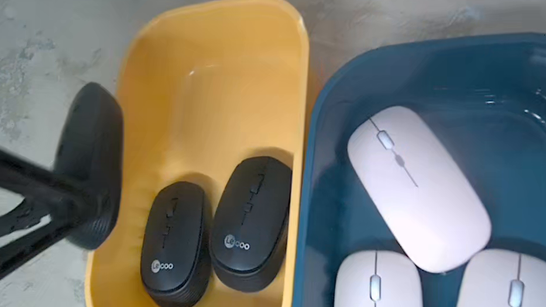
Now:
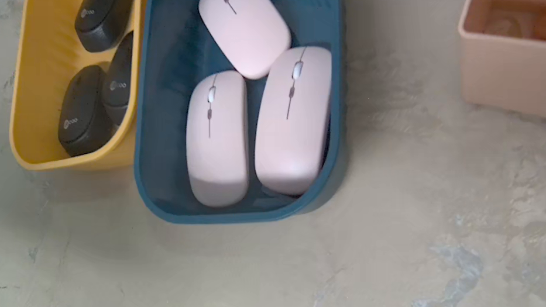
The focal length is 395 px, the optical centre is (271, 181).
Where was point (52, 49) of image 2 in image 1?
[134, 159]
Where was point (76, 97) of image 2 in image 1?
[171, 233]
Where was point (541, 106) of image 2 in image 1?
out of view
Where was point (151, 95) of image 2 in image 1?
[306, 294]
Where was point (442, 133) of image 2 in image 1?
out of view
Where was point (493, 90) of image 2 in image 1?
out of view
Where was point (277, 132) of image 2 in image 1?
out of view
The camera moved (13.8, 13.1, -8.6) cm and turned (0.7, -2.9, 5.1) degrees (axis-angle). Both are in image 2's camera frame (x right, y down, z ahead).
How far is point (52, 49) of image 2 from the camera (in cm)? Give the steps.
In image 1: (134, 159)
Lens distortion: small, but non-square pixels can throw off triangulation
Depth ≈ 43.1 cm
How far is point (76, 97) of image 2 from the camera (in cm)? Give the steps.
In image 1: (171, 233)
Lens distortion: small, but non-square pixels can throw off triangulation
Depth ≈ 40.7 cm
